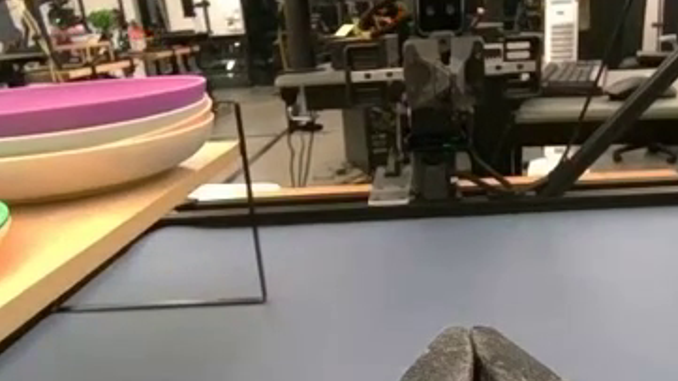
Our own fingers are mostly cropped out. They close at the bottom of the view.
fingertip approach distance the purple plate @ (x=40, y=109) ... 21.2 cm
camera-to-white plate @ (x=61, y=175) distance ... 31.7 cm
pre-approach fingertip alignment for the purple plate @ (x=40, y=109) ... left 20.0 cm and up 2.2 cm
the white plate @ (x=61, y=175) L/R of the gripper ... left
